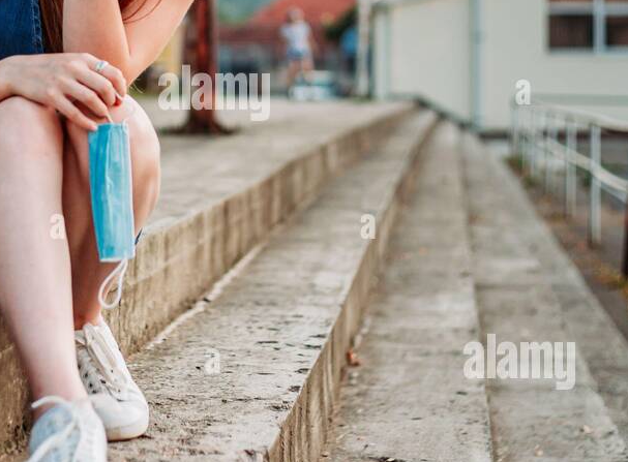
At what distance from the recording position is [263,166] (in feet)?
17.3

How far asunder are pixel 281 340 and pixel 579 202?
6.97 meters

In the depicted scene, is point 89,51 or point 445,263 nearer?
point 89,51

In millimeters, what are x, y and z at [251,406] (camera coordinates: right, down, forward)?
(-127, 352, 2264)

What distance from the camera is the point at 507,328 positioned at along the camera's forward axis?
5.01 meters

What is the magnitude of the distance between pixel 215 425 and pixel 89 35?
2.55 ft

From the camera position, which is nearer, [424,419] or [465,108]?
[424,419]

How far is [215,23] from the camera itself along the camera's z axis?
8.30 metres

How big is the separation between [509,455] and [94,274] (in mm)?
1764

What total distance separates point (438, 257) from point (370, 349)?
2.00m

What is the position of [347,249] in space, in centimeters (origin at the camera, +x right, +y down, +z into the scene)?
(13, 7, 437)

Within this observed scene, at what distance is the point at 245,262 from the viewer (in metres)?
4.16

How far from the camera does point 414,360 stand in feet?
12.2

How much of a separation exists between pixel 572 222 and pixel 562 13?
9.14 metres

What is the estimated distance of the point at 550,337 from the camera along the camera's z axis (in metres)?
4.91

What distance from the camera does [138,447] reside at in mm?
1986

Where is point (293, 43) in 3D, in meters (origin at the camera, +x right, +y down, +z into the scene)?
(-0.43, -3.95, 23.28)

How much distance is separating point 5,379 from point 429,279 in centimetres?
339

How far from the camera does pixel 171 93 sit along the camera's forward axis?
15356 mm

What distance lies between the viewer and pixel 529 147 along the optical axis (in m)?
12.5

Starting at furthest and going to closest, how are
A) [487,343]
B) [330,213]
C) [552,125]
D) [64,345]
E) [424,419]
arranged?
[552,125]
[330,213]
[487,343]
[424,419]
[64,345]

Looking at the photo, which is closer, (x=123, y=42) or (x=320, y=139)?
(x=123, y=42)

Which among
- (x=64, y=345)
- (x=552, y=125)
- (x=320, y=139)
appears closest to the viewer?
(x=64, y=345)
